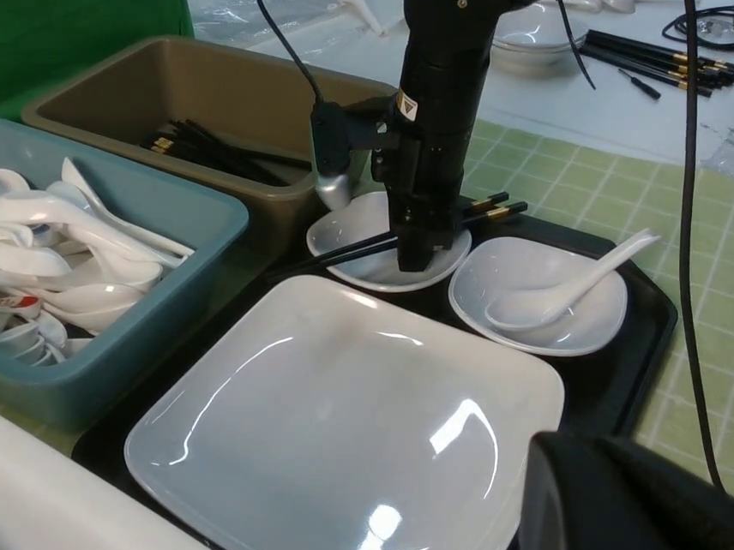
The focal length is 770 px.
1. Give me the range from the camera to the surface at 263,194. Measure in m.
0.63m
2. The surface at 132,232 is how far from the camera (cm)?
62cm
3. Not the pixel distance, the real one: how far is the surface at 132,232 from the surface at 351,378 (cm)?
22cm
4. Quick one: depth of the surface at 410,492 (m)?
0.49m
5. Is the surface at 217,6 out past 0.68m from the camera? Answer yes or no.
Yes
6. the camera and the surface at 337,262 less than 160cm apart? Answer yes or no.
Yes
